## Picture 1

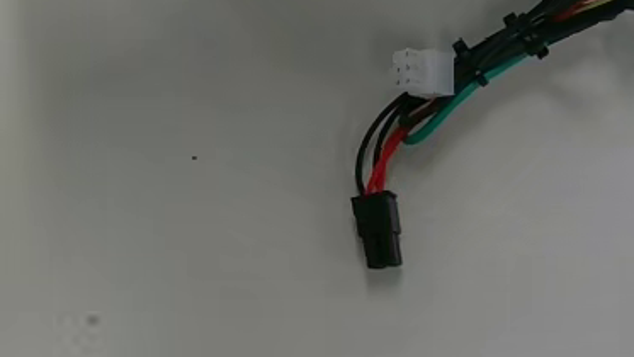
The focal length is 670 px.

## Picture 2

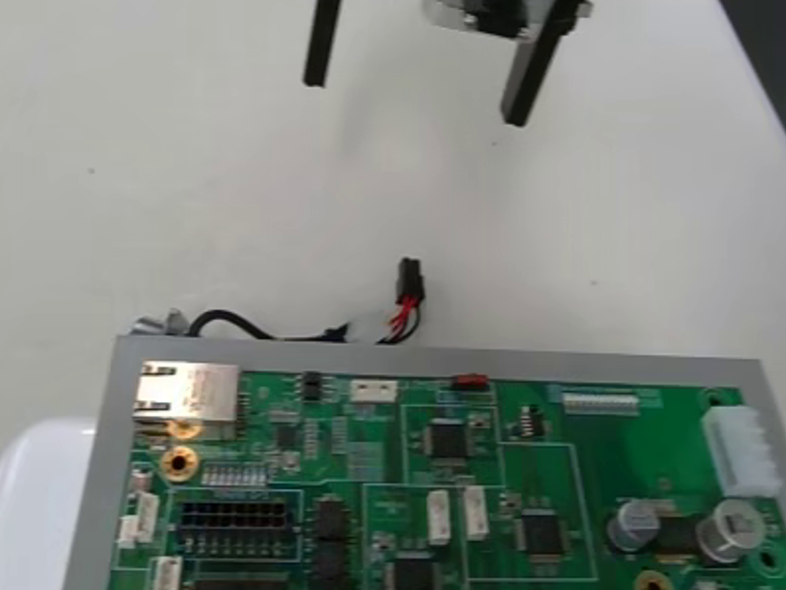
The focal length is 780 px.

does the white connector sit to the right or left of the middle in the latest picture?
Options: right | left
right

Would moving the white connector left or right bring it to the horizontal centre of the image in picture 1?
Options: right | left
left

